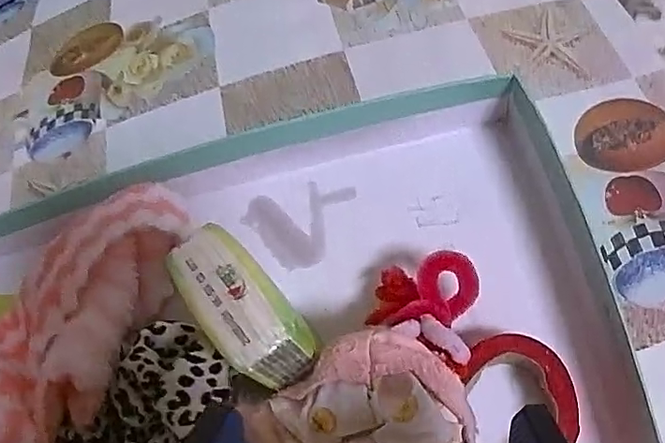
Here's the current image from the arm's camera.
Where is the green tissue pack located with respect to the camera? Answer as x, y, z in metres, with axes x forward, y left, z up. (0.163, 0.038, -0.013)
